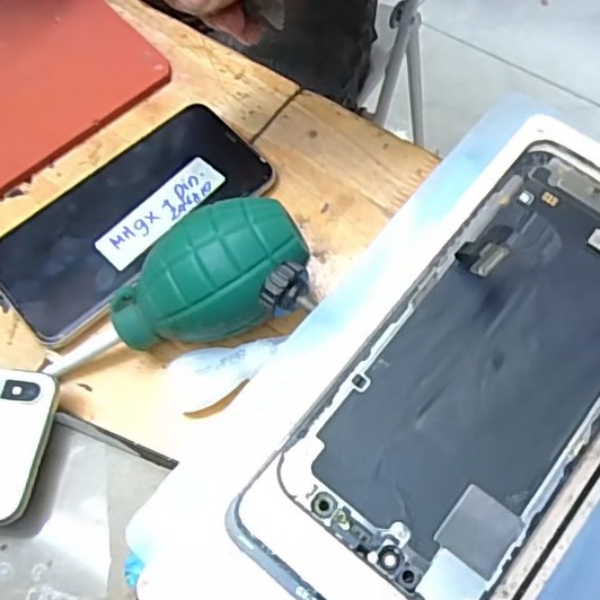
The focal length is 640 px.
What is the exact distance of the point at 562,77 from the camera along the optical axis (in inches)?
48.88

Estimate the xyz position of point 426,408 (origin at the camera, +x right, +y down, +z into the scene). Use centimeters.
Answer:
(3.4, 2.9, 17.2)

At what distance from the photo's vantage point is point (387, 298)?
0.222m

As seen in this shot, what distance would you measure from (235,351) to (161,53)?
21.1 cm

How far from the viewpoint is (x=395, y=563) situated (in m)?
0.158

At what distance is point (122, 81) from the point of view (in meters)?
0.398

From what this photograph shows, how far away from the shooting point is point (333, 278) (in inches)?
13.55

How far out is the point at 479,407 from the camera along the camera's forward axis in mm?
171

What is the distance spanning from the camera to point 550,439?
6.52 inches

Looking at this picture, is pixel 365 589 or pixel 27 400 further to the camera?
pixel 27 400

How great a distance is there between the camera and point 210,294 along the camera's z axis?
0.940ft

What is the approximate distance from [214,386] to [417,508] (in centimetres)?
16.8

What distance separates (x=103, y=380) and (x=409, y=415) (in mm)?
205

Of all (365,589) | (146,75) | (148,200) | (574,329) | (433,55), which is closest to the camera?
(365,589)

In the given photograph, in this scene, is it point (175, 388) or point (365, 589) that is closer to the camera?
point (365, 589)

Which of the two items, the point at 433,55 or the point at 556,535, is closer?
the point at 556,535

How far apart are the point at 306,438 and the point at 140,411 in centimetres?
17.2

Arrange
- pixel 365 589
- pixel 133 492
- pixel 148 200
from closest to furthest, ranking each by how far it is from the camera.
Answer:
pixel 365 589
pixel 133 492
pixel 148 200

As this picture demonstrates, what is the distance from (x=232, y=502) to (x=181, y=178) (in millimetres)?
234

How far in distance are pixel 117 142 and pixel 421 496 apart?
0.997ft

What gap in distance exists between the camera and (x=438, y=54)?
1.255 m

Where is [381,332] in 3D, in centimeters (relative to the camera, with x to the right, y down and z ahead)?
(2.3, 0.9, 18.2)

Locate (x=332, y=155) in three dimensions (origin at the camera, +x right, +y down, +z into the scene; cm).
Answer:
(1.9, -8.4, 37.6)
